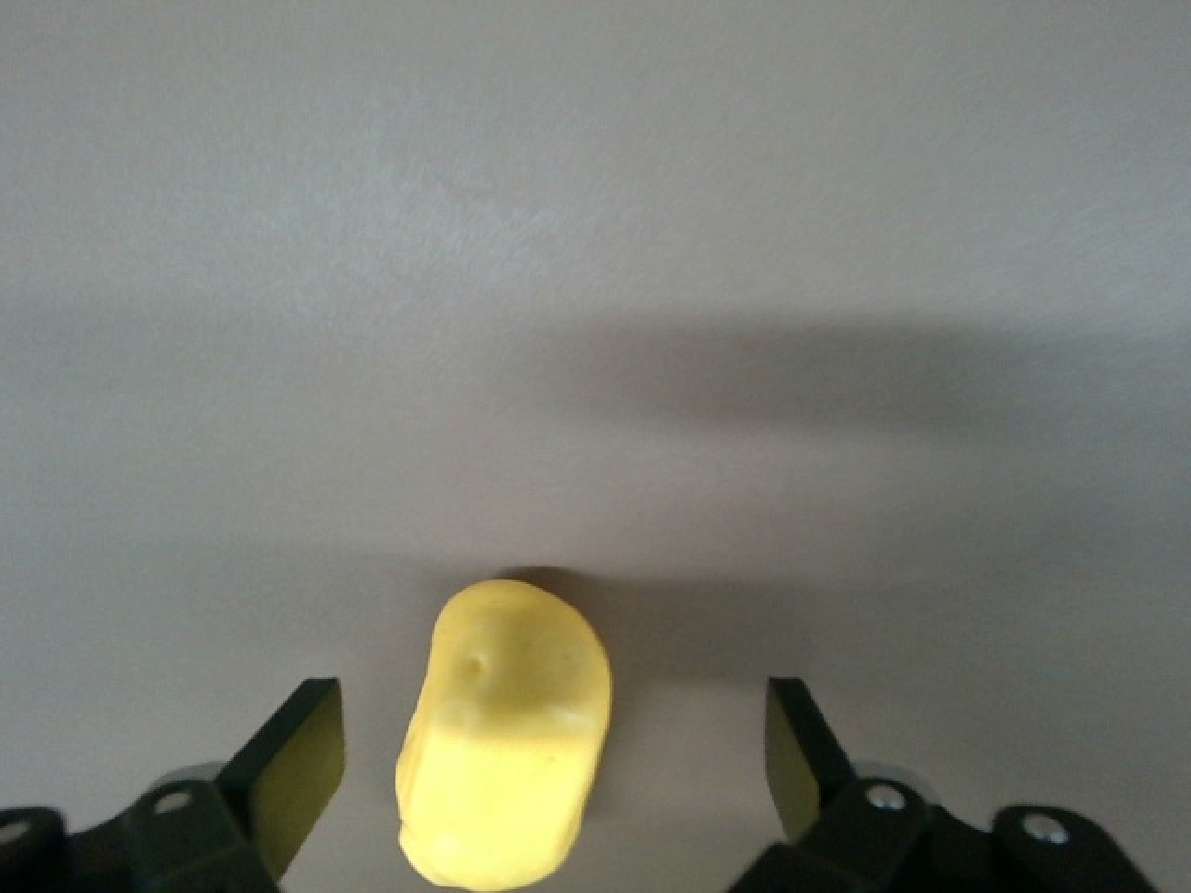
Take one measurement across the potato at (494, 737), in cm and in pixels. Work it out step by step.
Real size ≈ 5.2 cm
Edges: (413, 715), (598, 766)
Apparent size = √((598 - 413)² + (766 - 715)²) = 192 px
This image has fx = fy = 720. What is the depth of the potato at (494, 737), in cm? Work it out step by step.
Distance = focal length × real size / apparent size = 720 × 5.2 / 192 = 19.5 cm
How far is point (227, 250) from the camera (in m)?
0.209
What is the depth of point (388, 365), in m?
0.211
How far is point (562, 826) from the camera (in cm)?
19.5
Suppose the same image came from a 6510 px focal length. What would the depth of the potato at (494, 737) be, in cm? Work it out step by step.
Distance = focal length × real size / apparent size = 6510 × 5.2 / 192 = 176.3 cm
